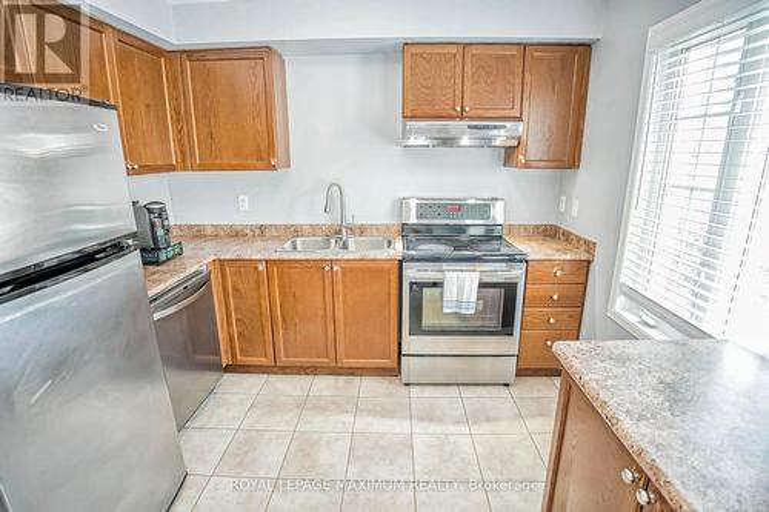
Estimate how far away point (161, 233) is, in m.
2.111
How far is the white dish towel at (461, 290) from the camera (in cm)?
226.2
